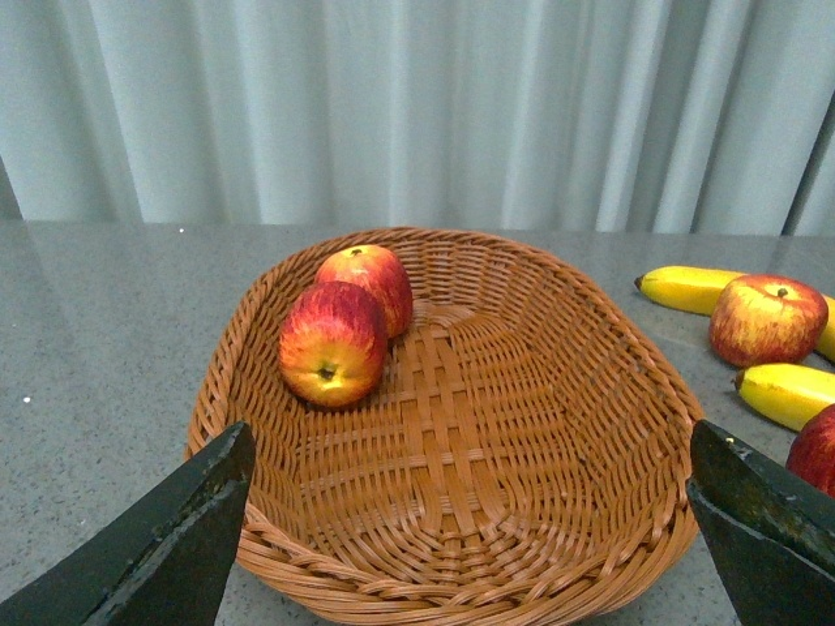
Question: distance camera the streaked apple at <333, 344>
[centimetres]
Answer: 29.3

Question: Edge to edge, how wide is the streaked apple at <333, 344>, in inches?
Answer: 2.5

